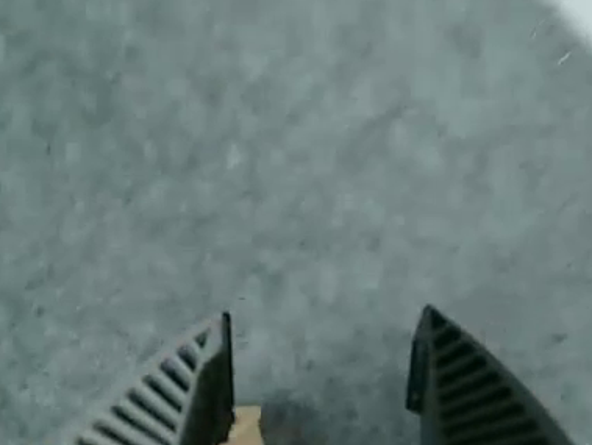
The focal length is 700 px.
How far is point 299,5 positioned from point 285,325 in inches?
5.44

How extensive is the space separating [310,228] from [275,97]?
57 millimetres

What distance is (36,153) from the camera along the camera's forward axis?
25.0 centimetres

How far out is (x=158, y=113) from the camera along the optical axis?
10.51 inches

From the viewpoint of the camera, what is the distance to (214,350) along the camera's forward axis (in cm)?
12.0

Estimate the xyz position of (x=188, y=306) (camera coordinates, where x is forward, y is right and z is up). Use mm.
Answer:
(241, -37, -29)

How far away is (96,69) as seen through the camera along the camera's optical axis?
0.268 m

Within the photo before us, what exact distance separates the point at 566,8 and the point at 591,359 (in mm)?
162

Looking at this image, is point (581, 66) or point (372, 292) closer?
point (372, 292)

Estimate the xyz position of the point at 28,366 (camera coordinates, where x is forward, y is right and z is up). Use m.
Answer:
(0.223, -0.084, -0.045)

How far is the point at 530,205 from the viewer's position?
0.288m

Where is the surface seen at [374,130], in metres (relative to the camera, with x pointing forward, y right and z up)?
(0.286, 0.032, 0.037)

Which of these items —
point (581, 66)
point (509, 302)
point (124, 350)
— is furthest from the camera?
point (581, 66)

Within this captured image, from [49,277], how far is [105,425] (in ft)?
0.481

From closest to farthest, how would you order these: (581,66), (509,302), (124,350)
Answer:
(124,350)
(509,302)
(581,66)

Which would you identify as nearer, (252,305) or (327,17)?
(252,305)

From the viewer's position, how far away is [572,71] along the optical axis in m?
0.321

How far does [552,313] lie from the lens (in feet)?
0.890

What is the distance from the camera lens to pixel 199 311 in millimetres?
241

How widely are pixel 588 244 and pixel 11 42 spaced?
23.6 cm

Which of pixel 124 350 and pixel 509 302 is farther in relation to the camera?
pixel 509 302

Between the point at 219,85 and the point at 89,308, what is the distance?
0.101 m

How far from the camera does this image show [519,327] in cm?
26.6
